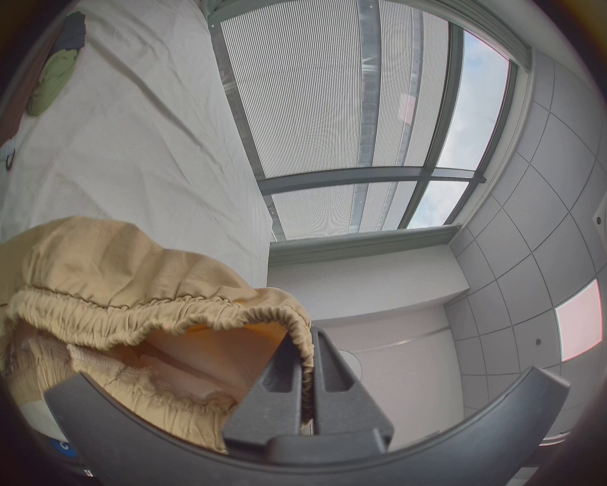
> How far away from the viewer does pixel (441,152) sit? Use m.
That's 1.140 m.
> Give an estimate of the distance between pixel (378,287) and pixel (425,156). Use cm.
About 156.6 cm.
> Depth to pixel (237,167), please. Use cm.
Pixel (237,167) sits about 90.5 cm away.
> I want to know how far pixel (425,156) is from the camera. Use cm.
About 123.3 cm.
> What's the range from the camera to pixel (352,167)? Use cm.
About 135.7 cm.
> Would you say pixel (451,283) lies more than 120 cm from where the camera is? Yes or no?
yes
